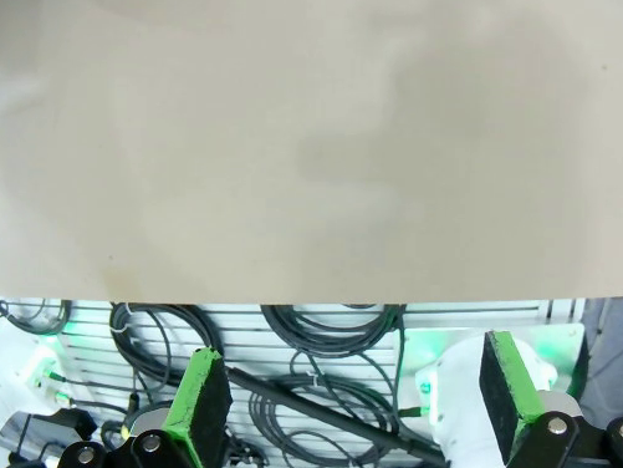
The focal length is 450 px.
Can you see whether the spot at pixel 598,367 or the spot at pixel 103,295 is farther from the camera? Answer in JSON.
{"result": "spot at pixel 598,367"}
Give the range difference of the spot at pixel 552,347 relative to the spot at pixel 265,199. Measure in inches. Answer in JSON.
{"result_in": 6.6}
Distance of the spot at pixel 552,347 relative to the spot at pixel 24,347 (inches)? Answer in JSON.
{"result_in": 34.0}
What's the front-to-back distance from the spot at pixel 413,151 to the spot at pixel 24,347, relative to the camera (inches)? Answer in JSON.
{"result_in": 15.9}
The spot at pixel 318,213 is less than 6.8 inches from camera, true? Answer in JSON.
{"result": false}
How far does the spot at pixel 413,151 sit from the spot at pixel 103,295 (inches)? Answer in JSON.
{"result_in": 13.1}
